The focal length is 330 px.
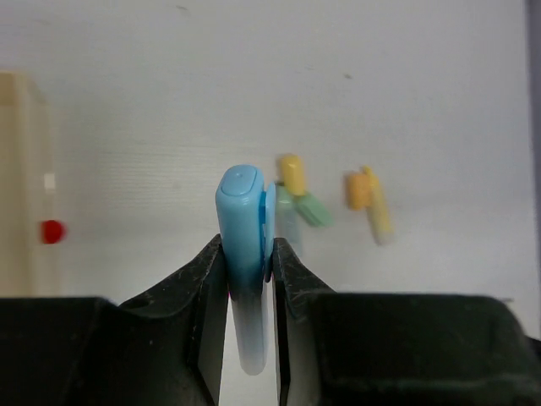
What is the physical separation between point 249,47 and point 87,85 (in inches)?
6.64

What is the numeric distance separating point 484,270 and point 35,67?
2.054ft

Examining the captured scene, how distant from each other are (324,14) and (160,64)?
0.689ft

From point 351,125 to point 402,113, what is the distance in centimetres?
8.9

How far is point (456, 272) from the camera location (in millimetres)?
486

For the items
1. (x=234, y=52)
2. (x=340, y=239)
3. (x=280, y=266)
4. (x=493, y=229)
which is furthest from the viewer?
(x=493, y=229)

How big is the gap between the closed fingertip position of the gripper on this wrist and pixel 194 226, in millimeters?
196

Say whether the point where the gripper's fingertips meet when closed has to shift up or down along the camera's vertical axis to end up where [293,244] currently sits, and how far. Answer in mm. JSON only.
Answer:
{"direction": "down", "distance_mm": 25}

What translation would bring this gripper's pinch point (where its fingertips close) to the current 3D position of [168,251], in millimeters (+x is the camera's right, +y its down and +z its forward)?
(-88, 28, 175)

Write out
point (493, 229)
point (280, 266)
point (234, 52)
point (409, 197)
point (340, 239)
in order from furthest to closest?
point (493, 229)
point (409, 197)
point (340, 239)
point (234, 52)
point (280, 266)

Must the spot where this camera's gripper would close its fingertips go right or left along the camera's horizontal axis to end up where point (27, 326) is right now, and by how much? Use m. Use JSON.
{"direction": "left", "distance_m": 0.018}

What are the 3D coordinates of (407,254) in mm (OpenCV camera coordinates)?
(193, 65, 447)

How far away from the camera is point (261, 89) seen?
36.4 cm

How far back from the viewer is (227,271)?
132mm

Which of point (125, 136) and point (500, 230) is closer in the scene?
point (125, 136)

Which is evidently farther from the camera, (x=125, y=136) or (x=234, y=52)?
(x=234, y=52)

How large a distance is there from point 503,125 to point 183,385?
633 millimetres

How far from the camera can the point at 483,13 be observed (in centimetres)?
51.2

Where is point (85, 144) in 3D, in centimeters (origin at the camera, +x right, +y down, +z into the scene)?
(-16.1, -5.6, 29.6)

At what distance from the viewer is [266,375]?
0.36 meters

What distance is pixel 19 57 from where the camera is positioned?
0.28m

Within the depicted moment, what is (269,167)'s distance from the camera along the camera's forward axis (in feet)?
1.21

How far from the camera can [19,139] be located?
27.5cm

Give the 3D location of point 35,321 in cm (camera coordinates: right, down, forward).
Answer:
(-2.3, 1.2, 3.3)

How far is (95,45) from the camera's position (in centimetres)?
29.9

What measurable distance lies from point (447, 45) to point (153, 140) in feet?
1.45

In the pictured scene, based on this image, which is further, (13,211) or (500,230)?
(500,230)
